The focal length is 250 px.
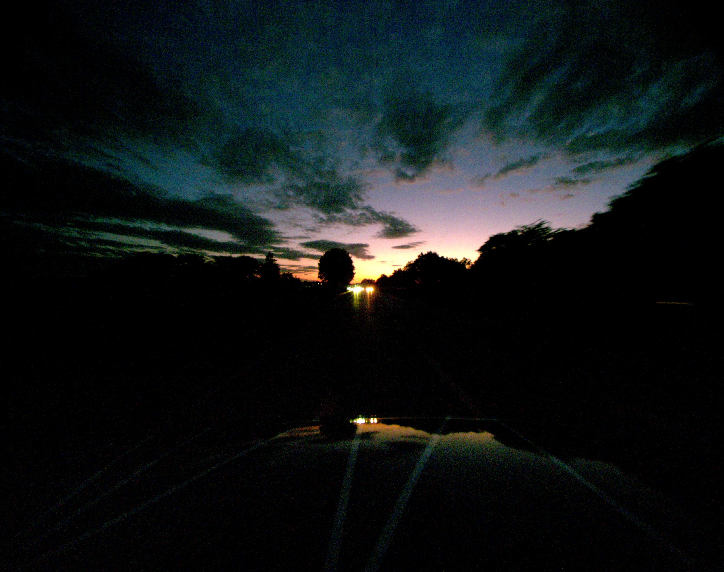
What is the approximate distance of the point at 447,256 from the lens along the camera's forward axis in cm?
6385

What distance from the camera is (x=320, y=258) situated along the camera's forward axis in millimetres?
67698

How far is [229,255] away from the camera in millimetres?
68021

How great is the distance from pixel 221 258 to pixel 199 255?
5756 millimetres

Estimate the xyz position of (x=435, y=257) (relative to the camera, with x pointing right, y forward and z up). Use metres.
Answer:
(20.84, 73.28, 8.90)

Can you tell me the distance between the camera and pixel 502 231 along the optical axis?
3616cm

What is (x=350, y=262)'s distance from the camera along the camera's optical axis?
71.1 m

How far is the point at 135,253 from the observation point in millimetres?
61156

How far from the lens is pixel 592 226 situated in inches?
1516

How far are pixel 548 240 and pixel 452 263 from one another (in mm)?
26849

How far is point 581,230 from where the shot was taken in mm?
40319

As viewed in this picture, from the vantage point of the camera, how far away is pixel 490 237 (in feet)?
135

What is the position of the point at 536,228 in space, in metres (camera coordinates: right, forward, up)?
(19.95, 29.33, 6.92)

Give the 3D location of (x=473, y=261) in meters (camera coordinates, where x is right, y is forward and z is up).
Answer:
(34.42, 79.87, 8.56)

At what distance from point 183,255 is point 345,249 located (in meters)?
41.0
